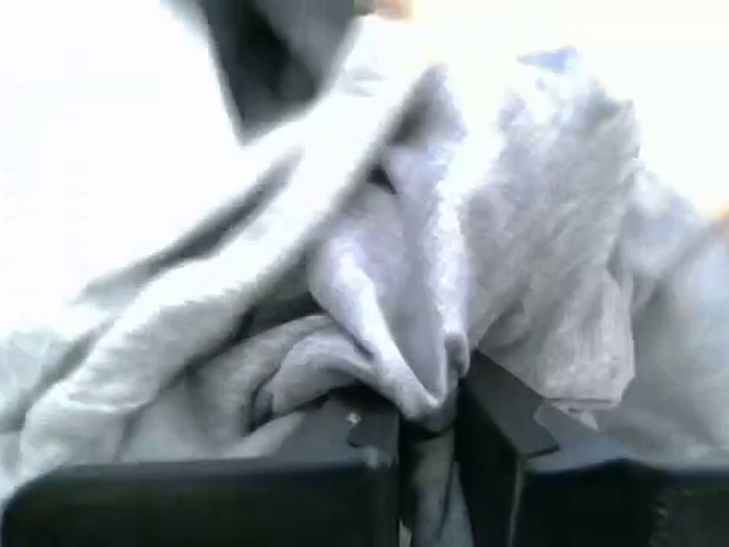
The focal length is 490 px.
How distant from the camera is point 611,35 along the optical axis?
0.266 meters

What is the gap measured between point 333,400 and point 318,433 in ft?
0.036

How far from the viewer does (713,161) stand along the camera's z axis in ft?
0.776

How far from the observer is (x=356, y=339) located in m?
0.086

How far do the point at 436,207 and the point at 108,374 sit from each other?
7.0cm

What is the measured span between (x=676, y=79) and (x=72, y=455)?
1.012ft

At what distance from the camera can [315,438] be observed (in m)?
0.064

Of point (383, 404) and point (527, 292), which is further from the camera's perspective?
point (527, 292)

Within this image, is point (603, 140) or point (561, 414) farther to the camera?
point (603, 140)

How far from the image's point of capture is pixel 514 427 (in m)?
0.065

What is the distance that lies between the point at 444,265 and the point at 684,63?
262 mm

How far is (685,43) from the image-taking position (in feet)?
0.865

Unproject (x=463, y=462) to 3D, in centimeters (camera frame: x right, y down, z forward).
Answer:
(1.7, 3.2, 8.2)

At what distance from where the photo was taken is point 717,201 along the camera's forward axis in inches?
9.00

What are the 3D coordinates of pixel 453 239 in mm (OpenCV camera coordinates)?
(16, -6, 89)

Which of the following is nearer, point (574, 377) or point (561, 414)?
point (561, 414)

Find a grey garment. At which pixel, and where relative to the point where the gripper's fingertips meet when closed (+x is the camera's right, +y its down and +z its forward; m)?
[500, 228], offset (0.010, -0.028, -0.013)

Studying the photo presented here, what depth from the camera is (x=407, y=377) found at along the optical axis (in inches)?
3.05
